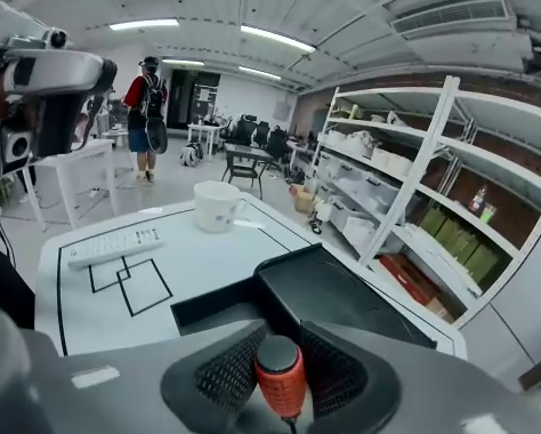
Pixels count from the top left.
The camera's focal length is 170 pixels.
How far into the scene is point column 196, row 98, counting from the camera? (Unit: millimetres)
Around 5387 mm.
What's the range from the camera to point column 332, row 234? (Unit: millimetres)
Around 2296 mm.
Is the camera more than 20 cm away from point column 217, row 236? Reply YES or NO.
YES.
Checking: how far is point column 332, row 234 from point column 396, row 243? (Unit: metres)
Around 0.85 m.
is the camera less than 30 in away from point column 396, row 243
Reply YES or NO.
NO.
